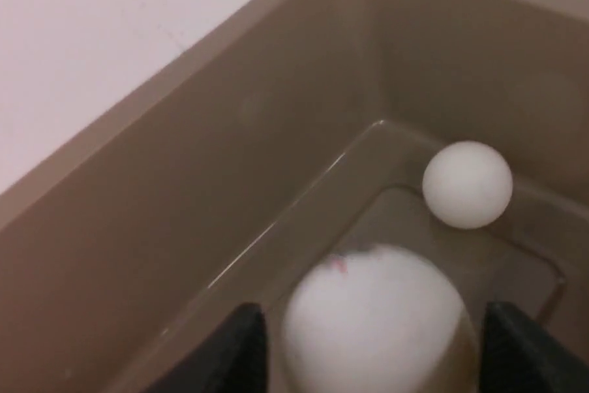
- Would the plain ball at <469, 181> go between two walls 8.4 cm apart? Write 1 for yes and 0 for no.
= 1
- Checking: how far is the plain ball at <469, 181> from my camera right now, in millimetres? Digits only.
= 283
